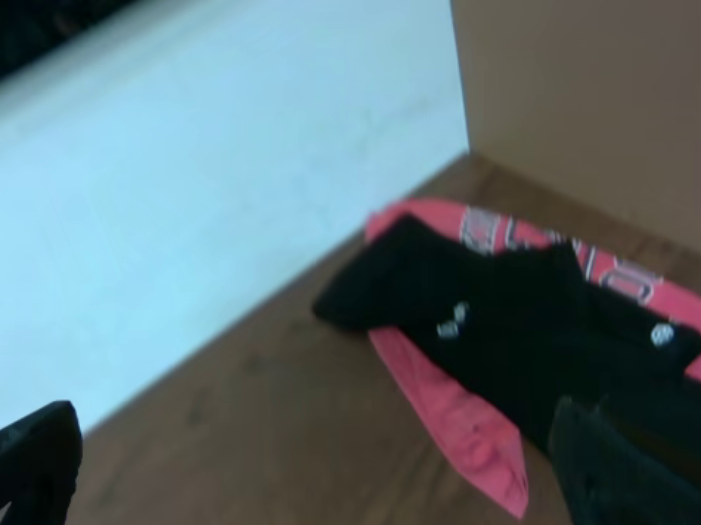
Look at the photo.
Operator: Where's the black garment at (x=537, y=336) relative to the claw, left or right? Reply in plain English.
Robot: Confirmed: right.
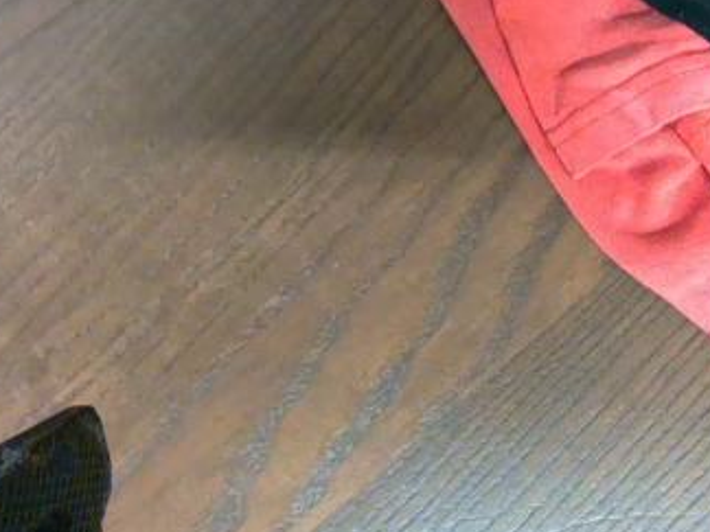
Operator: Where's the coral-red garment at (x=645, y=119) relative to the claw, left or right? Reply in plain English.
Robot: Confirmed: right.
